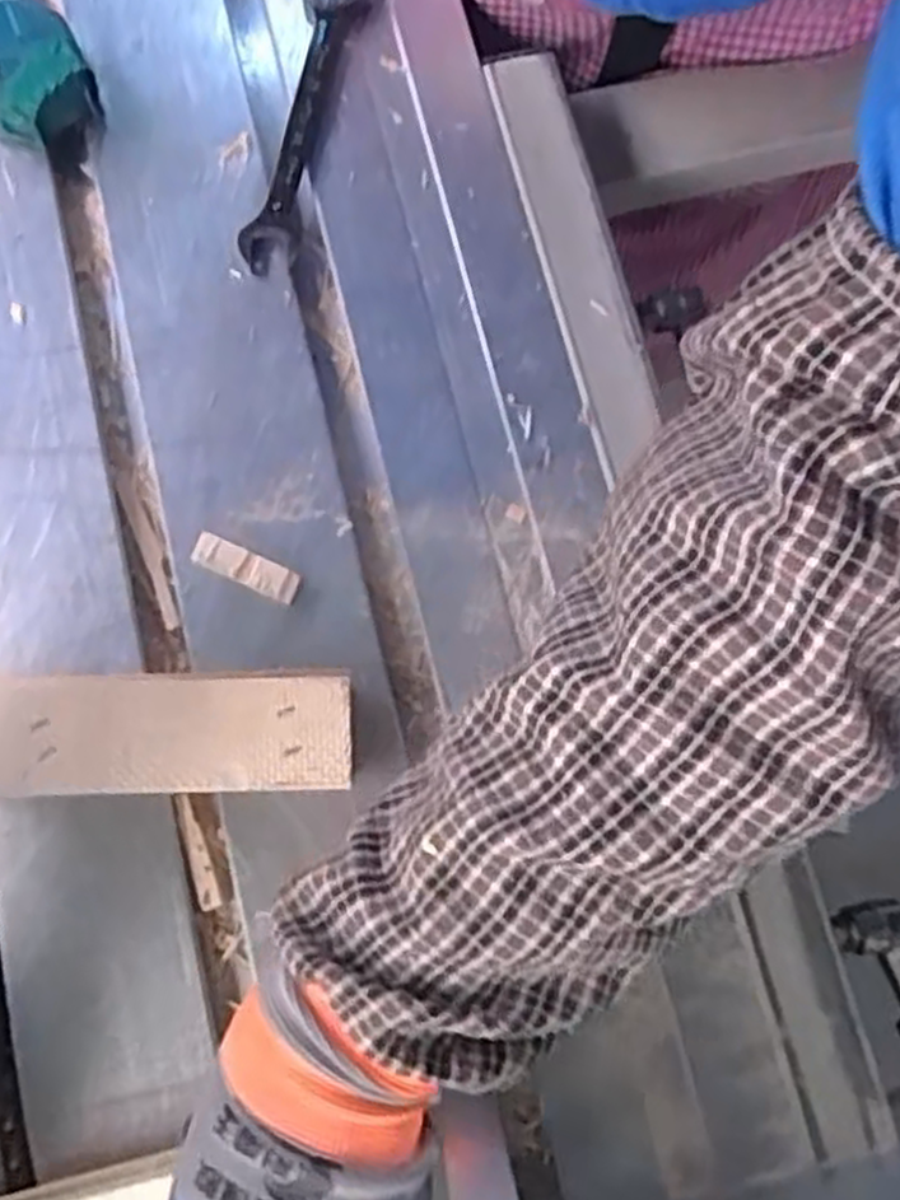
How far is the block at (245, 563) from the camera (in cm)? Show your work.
Opposite edges: (194, 545), (297, 592)
True size ≈ 5.3 cm
Size in the image = √((297 - 194)² + (592 - 545)²) = 113 px
Focal length ≈ 1020 px
Depth = focal length · true size / size in the image = 1020 · 5.3 / 113 = 47.8 cm
